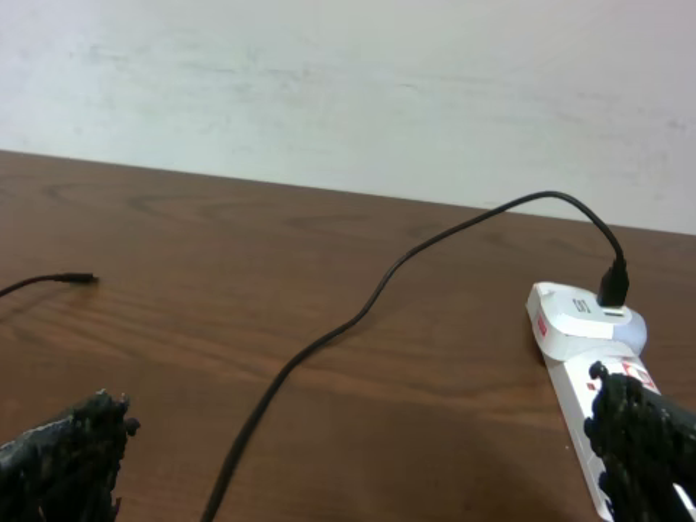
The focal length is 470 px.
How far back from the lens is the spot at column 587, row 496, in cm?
26.7 centimeters
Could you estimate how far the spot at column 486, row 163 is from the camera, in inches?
23.0 inches
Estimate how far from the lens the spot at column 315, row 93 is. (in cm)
56.8 centimeters
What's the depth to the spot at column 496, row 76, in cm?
53.2 centimeters
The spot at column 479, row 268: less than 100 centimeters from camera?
yes
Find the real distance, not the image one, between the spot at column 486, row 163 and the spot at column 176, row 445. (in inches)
18.6 inches
